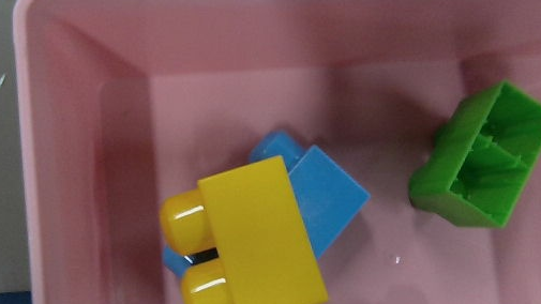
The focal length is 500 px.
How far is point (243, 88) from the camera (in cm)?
29.3
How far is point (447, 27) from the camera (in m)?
0.253
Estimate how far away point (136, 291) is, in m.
0.280
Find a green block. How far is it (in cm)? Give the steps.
Position in the image: (469, 142)
Edge pixels: (449, 221), (513, 85)
Size in the image = sqrt((513 - 449)**2 + (221 - 85)**2) = 150 px
Physical size ~ 8.1 cm
Distance = focal length * physical size / size in the image = 500 * 8.1 / 150 = 27.0 cm
